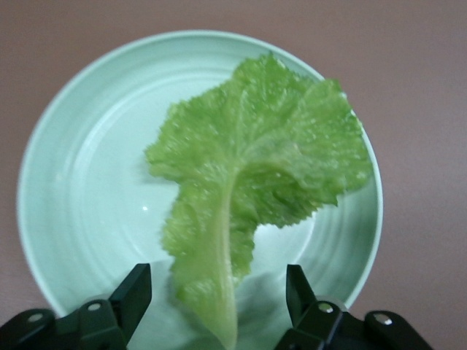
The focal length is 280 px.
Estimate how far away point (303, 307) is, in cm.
11.7
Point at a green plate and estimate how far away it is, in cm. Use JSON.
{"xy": [93, 211], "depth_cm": 15.4}
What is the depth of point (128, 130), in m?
0.174
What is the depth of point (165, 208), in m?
0.164
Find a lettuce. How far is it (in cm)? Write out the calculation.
Position in the image: (265, 149)
Edges: (173, 264), (318, 81)
Apparent size = √((318 − 173)² + (264 − 81)²) = 233 px
Real size ≈ 14.0 cm
Depth = focal length × real size / apparent size = 280 × 14.0 / 233 = 16.8 cm
